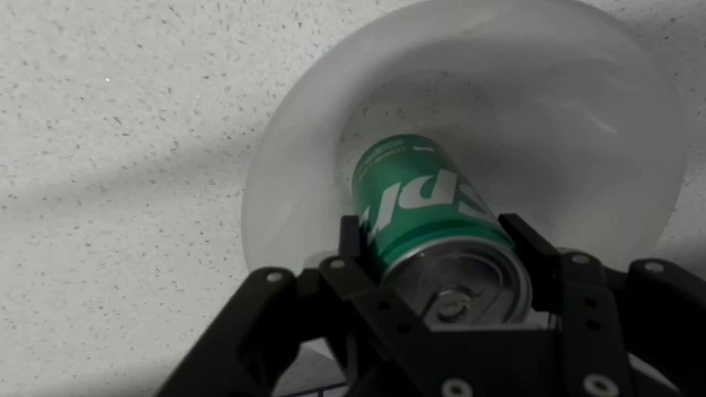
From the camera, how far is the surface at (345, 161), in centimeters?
Close to 25cm.
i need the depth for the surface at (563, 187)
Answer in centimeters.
About 26cm.
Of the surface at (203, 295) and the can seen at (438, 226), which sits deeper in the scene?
The surface at (203, 295) is deeper.
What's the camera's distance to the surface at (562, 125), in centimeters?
That's 23cm.
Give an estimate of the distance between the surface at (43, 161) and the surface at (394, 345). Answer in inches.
Somewhere around 10in.
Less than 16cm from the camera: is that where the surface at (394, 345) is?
Yes
